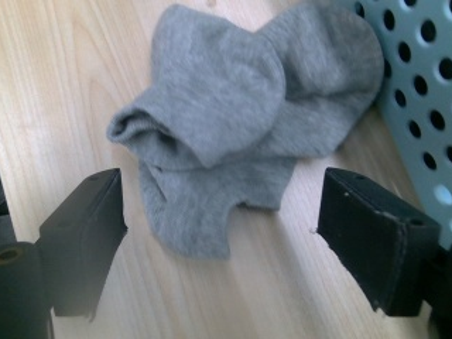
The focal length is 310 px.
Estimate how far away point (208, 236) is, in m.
0.13
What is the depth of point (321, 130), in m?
0.15
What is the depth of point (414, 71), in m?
0.12
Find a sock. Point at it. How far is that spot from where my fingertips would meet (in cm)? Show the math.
Where the fingertips would meet: at (218, 192), depth ~ 11.2 cm
Sock: at (235, 134), depth ~ 13.6 cm
Ahead = object depth - fingertip depth = 13.6 - 11.2 = 2.4 cm
Right of the fingertips ~ 0.9 cm
Down from the fingertips ~ -2.4 cm
Distance = sqrt(ahead**2 + right**2 + down**2) = sqrt(2.4**2 + 0.9**2 + (-2.4)**2) = 3.5 cm
